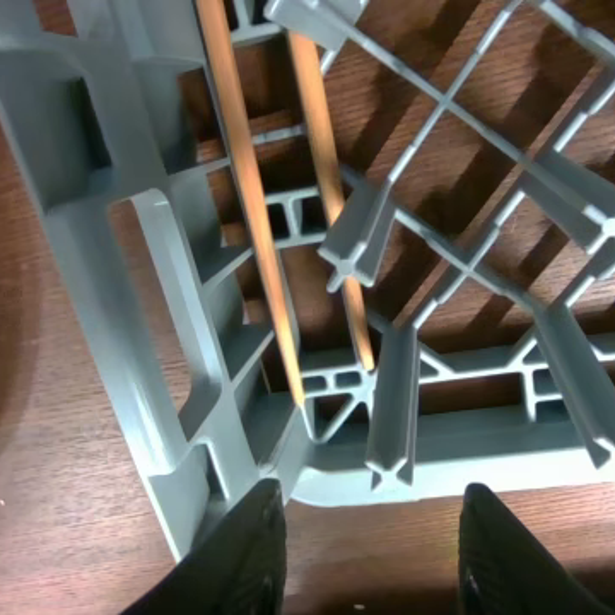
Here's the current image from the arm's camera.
Self-check: in my camera frame, up or down to aim at the square grey dishwasher rack seen at (84, 93)? up
Along the direction of approach, how far does the square grey dishwasher rack seen at (84, 93) lie ahead of the tips in inches? 2.3
How far across, left or right, is the square grey dishwasher rack seen at (84, 93) from the jaws in inches? Positive means right. -2.4
